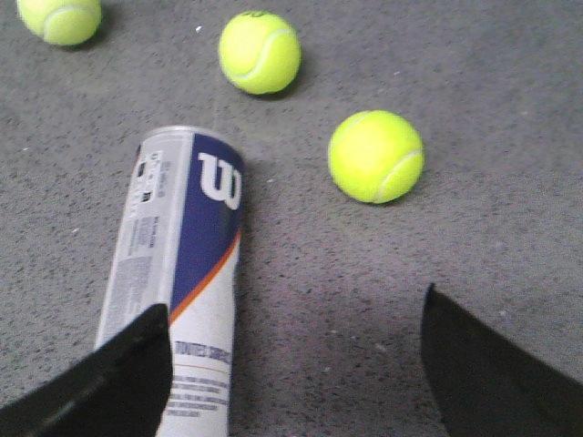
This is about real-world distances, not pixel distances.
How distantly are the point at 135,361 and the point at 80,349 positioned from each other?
9.31 inches

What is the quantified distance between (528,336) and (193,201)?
0.234 m

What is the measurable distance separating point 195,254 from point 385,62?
10.82 inches

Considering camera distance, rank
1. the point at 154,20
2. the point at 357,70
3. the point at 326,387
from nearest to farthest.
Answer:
the point at 326,387 < the point at 357,70 < the point at 154,20

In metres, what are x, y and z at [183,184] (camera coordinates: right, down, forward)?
(-0.063, -0.014, 0.270)

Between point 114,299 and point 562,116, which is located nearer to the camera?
point 114,299

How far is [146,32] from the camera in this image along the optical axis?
17.32 inches

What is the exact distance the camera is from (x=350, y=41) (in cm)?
43.6

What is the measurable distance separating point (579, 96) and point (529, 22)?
0.331 feet

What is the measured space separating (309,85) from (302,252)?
0.165 metres

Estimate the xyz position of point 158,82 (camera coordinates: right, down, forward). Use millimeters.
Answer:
(-117, -114, 408)

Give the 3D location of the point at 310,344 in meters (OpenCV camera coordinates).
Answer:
(0.014, 0.090, 0.295)

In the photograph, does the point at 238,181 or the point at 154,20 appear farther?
the point at 154,20

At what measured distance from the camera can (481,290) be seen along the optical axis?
313mm

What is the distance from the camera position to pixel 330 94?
0.402 metres

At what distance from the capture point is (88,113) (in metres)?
0.390

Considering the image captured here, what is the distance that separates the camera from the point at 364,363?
11.39 inches

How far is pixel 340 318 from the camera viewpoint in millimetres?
304

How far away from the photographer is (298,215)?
342mm

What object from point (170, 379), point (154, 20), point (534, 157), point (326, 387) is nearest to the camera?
point (170, 379)

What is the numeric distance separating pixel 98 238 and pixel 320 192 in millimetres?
169

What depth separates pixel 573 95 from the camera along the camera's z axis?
402 millimetres

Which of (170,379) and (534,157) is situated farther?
(534,157)
